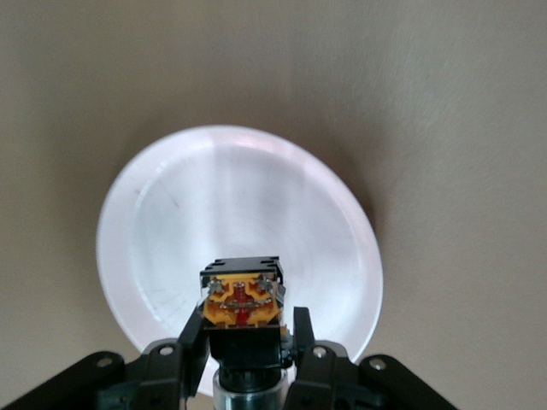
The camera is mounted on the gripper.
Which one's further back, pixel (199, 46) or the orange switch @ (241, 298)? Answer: pixel (199, 46)
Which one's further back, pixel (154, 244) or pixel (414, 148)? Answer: pixel (154, 244)
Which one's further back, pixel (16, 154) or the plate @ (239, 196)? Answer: pixel (16, 154)
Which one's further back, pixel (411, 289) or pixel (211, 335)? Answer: pixel (411, 289)
